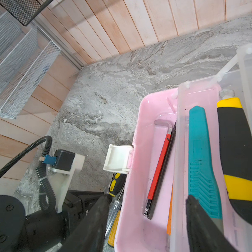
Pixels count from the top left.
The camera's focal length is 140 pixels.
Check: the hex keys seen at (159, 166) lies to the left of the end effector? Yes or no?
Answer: no
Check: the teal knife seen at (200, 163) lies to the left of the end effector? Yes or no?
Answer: no
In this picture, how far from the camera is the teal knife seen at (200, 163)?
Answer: Its depth is about 17.7 cm.
